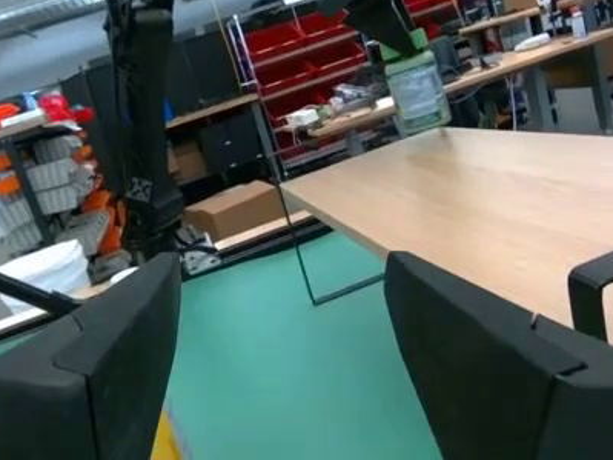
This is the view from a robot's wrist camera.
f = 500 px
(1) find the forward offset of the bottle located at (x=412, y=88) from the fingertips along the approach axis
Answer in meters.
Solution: Approximately 0.386m
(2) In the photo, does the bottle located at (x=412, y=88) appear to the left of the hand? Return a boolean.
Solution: False
